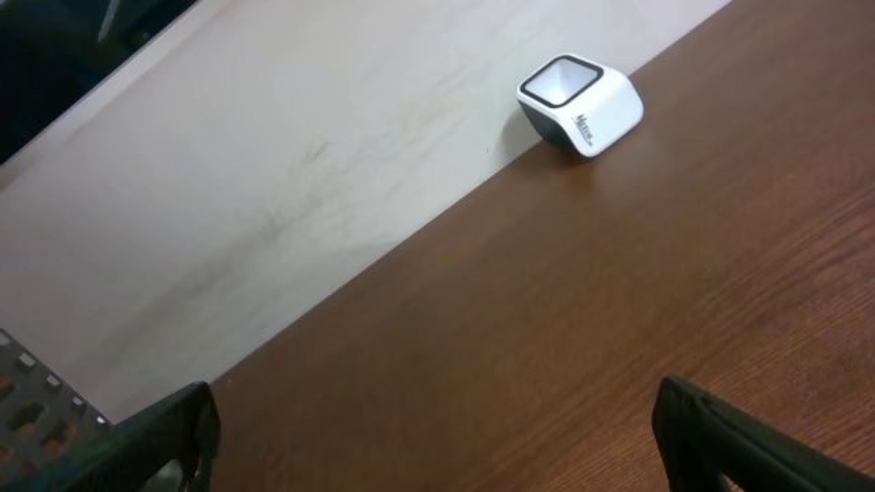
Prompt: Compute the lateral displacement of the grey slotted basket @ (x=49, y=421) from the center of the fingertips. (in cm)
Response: left 26.1

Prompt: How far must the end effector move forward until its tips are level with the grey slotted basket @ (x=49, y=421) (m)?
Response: 0.142

